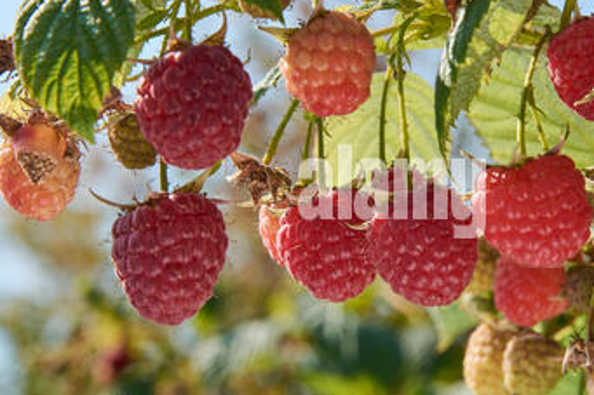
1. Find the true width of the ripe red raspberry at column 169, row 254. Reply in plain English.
Side to side, the width of the ripe red raspberry at column 169, row 254 is about 2.1 cm.
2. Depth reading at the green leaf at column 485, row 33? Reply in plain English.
The depth of the green leaf at column 485, row 33 is 24.7 cm.
